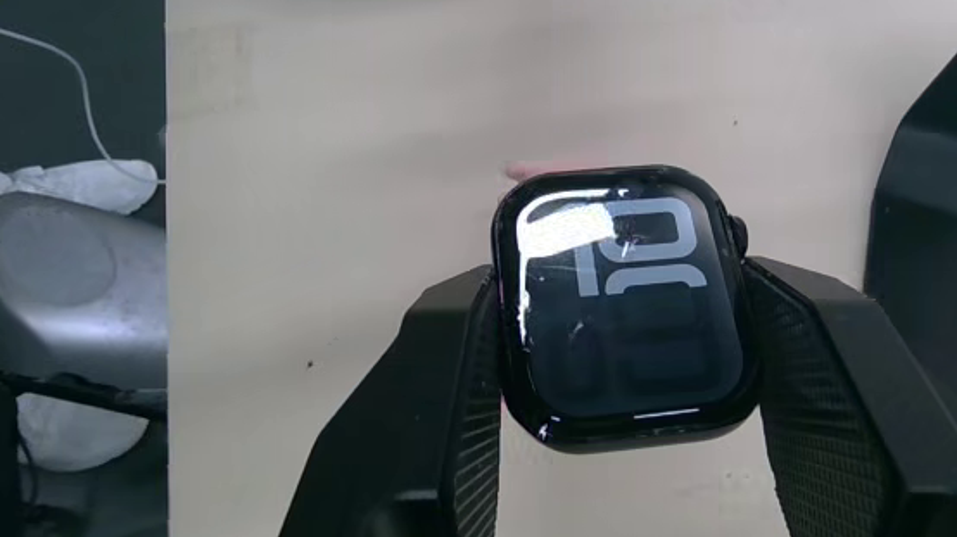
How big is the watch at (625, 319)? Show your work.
Physical span ≈ 3.7 cm
Opposite edges: (613, 170), (635, 444)
Span in pixels = √((635 − 613)² + (444 − 170)²) = 275 px
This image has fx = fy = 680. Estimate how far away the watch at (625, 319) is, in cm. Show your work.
Distance from the camera = focal length × physical span / span in pixels = 680 × 3.7 / 275 = 9.1 cm
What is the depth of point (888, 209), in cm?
22.8
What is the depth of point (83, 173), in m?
0.995
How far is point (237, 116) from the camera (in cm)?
23.1
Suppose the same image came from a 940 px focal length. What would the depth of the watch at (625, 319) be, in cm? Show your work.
Distance from the camera = focal length × physical span / span in pixels = 940 × 3.7 / 275 = 12.6 cm
